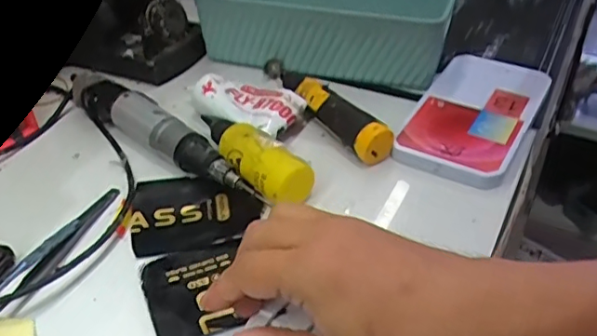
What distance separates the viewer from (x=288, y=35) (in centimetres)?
54.5

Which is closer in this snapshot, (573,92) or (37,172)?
(37,172)

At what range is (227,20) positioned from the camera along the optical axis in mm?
571

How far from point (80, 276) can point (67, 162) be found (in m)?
0.137

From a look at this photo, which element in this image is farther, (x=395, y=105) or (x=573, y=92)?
(x=573, y=92)

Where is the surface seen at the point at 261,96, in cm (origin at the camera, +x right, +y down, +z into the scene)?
(-3.2, -6.3, 50.1)

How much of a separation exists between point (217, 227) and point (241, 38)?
0.811 ft

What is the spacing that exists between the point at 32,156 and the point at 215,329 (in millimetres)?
250

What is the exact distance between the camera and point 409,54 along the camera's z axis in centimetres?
51.7

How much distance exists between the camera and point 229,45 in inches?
23.17

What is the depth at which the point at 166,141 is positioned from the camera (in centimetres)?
45.2

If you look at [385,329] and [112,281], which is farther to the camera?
[112,281]

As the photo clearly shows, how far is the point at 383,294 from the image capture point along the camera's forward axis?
0.836 ft

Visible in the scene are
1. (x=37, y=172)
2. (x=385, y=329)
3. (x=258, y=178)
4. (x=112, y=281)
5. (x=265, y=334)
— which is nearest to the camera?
(x=385, y=329)

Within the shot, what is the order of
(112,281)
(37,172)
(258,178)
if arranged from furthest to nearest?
1. (37,172)
2. (258,178)
3. (112,281)

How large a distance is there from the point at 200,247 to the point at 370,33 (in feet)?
0.820

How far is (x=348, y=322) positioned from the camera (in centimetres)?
25.4

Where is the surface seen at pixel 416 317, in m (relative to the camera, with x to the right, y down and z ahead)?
(0.052, 0.066, 0.253)

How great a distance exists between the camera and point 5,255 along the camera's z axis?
367mm

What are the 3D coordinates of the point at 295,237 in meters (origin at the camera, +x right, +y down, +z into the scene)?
(-0.002, 0.036, 0.292)

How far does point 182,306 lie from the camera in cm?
34.3

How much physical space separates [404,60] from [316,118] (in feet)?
0.338

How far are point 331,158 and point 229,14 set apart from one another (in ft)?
0.664
